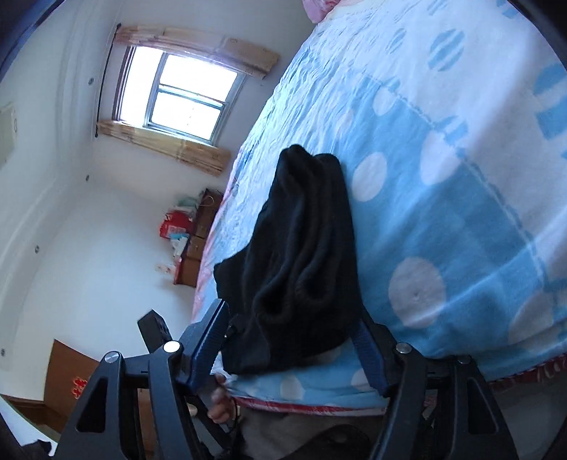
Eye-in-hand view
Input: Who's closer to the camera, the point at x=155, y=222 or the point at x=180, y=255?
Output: the point at x=180, y=255
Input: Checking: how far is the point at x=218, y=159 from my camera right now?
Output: 242 cm
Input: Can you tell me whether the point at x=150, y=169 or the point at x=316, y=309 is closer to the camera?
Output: the point at x=316, y=309
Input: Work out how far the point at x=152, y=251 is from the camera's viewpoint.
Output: 244 cm
